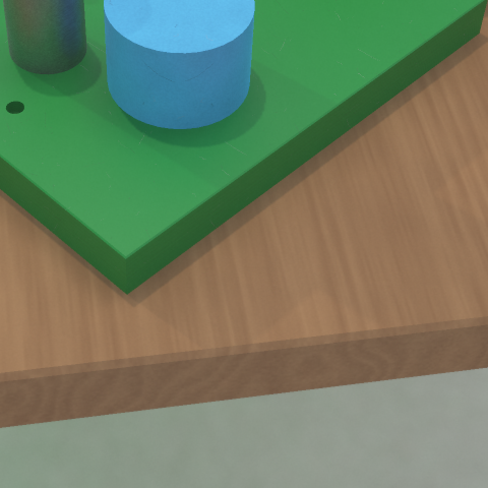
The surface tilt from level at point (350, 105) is 90 degrees.
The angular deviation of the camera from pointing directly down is 40 degrees.
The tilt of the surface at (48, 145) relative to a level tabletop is 0 degrees.
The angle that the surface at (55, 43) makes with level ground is 90 degrees.
